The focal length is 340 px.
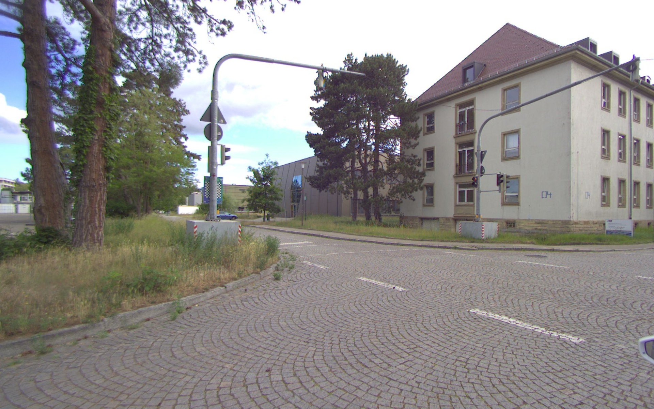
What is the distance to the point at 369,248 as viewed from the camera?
1271cm

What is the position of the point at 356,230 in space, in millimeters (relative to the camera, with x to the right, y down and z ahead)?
(1744, 1447, 21490)

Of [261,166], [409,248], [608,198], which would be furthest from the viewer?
[261,166]

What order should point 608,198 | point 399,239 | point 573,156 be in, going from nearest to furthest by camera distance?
point 399,239 < point 573,156 < point 608,198

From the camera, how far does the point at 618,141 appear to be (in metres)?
27.5

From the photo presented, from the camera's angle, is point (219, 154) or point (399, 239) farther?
point (399, 239)

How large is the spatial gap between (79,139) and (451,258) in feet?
34.7

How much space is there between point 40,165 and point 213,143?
4405 mm

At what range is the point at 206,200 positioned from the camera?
10873 millimetres

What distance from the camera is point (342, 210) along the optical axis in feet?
156

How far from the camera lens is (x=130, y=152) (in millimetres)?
34660

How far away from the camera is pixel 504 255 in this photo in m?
11.3

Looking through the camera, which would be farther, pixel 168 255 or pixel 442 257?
pixel 442 257

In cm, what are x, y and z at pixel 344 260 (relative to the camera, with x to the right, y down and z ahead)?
(44, 150, 978)

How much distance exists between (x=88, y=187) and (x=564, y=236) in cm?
2338

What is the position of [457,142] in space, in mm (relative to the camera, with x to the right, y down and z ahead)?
(12104, -5808, 31561)

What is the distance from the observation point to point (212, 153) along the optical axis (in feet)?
35.3

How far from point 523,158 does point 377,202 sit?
458 inches

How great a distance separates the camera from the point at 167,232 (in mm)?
14059

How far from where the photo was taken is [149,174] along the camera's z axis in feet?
115

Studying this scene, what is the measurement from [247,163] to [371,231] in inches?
885

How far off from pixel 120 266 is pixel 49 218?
4.46m

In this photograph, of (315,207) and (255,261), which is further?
(315,207)
